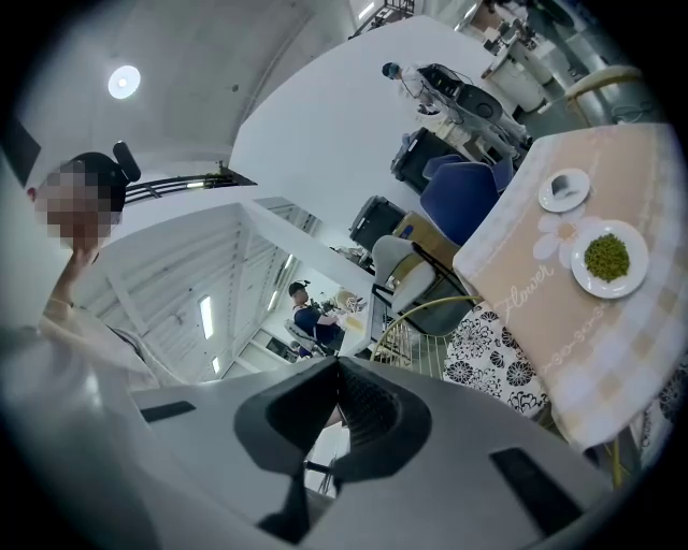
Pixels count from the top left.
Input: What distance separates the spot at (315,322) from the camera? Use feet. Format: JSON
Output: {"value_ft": 6.1}
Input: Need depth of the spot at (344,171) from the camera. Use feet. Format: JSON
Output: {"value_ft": 6.8}
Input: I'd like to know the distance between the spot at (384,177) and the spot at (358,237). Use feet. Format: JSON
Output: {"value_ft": 3.4}
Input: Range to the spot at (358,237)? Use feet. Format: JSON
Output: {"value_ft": 5.8}
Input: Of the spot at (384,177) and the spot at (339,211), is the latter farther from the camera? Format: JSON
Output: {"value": true}
